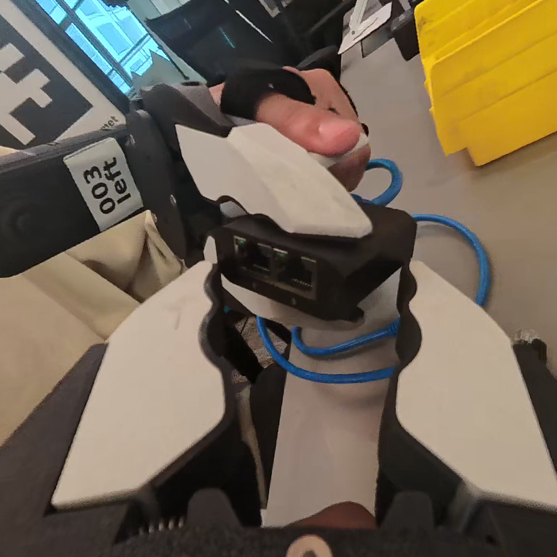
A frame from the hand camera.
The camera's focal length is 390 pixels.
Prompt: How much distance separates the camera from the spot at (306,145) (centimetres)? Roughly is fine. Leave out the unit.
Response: 14

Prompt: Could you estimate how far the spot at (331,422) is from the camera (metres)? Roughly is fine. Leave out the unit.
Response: 0.25

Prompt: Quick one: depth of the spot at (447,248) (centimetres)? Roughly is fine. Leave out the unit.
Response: 29

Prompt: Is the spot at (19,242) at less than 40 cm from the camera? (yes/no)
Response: yes

